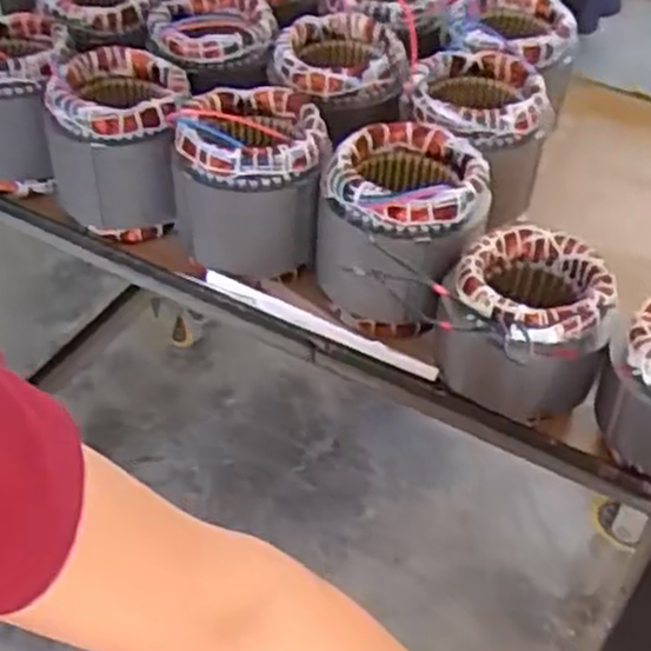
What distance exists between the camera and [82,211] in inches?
36.13

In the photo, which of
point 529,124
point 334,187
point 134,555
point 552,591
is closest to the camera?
point 134,555

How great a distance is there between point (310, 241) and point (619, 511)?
34.69 inches

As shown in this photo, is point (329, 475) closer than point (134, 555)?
No

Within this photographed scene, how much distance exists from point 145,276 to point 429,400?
12.38 inches

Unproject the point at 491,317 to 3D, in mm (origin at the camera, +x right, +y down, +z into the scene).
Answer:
(134, -7, 735)

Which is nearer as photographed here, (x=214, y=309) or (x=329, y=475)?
(x=214, y=309)

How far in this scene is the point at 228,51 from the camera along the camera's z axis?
949mm

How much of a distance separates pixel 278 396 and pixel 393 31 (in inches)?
32.75

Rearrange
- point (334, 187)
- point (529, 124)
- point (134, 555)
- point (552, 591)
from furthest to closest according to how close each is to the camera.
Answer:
1. point (552, 591)
2. point (529, 124)
3. point (334, 187)
4. point (134, 555)

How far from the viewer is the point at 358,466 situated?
1.704 m

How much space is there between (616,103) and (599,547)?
2.514 ft

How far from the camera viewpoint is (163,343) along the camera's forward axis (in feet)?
6.001

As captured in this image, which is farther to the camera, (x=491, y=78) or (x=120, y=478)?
(x=491, y=78)

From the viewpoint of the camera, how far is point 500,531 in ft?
5.299

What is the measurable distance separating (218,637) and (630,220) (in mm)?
820

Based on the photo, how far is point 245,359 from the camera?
1721 millimetres

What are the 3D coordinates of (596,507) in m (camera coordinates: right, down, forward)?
(0.459, 0.310, 1.541)

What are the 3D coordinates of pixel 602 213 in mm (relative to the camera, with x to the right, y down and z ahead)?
(327, -132, 1085)

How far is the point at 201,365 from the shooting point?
1.796 metres

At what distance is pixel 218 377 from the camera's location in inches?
69.27

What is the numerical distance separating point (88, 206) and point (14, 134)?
4.37 inches

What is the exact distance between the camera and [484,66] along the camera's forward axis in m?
0.937
